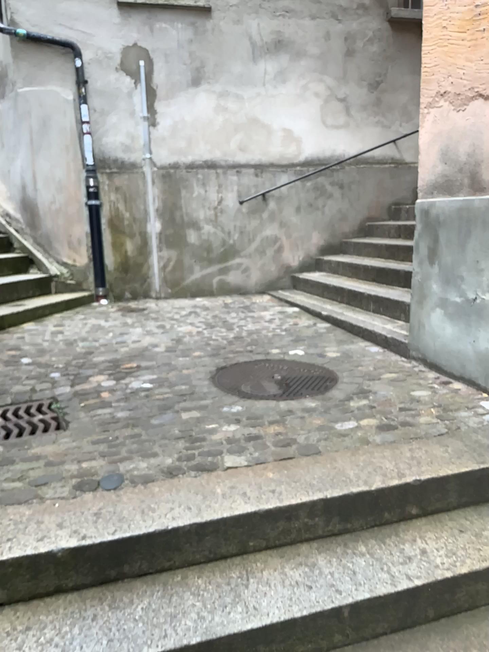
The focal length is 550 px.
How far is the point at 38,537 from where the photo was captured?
65.3 inches

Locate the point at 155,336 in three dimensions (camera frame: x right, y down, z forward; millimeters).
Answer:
(-660, 130, 4109)

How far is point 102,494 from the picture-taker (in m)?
1.89

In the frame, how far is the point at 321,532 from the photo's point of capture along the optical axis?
6.11ft

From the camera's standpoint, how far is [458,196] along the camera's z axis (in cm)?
287

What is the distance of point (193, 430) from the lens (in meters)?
2.43

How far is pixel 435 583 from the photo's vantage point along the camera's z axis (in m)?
1.68

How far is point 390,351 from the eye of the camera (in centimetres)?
356

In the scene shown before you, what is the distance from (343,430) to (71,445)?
3.82ft

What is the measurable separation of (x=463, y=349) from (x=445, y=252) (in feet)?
1.73

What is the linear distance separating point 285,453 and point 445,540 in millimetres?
650

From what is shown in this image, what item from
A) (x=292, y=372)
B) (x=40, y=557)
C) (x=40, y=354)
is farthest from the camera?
(x=40, y=354)

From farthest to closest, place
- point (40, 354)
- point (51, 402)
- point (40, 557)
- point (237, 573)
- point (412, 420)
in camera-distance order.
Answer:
point (40, 354) → point (51, 402) → point (412, 420) → point (237, 573) → point (40, 557)

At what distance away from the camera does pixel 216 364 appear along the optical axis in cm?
343

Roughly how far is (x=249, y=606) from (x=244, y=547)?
0.75 ft

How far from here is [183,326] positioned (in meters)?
4.40

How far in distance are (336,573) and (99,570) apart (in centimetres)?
73

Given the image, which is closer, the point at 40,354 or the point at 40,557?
the point at 40,557

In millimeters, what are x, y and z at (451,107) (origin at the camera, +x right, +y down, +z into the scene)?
(1072, -1095, 2836)

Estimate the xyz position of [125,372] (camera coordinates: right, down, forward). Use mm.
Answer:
(-718, 321, 3318)

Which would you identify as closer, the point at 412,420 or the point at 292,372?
the point at 412,420

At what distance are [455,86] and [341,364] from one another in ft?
5.37

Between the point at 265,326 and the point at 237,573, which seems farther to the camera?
the point at 265,326
